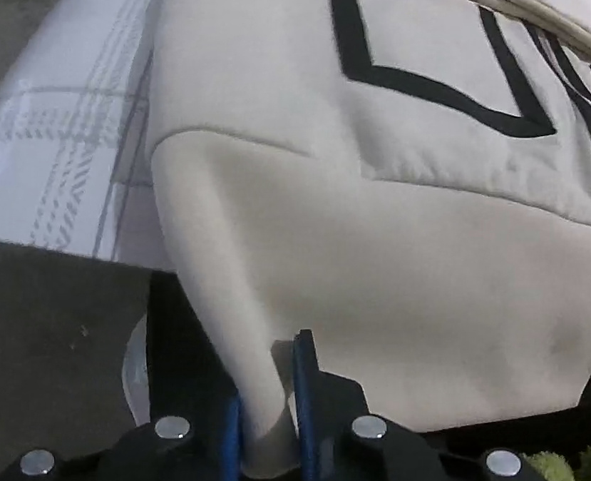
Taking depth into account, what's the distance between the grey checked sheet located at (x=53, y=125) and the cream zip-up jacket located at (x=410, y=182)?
12.3 centimeters

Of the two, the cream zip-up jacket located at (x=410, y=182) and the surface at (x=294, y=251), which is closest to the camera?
the surface at (x=294, y=251)

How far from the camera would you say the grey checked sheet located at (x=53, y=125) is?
12.8 centimeters

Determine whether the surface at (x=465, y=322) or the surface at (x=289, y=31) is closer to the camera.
the surface at (x=465, y=322)

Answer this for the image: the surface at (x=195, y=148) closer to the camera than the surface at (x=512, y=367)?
yes

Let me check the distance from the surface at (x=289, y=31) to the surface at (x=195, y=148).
8.6 centimeters

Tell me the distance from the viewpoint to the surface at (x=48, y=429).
47.6 centimeters

